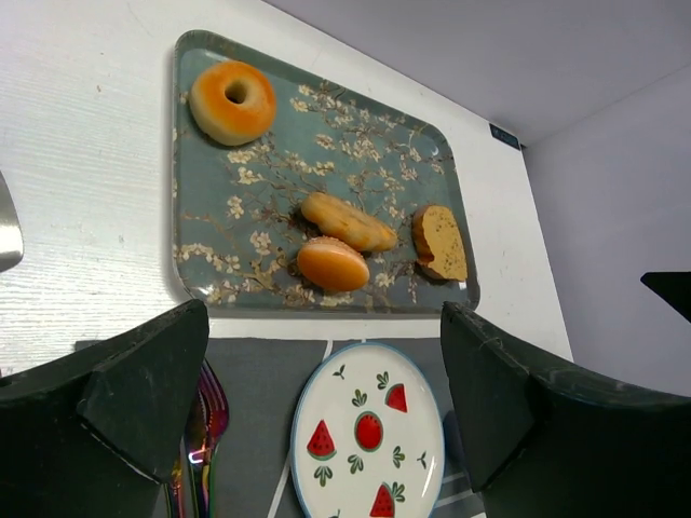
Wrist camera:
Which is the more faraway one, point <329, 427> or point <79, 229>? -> point <329, 427>
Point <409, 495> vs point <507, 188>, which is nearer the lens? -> point <409, 495>
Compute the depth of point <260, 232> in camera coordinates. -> approximately 44.1 cm
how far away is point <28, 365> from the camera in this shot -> approximately 29.6 cm
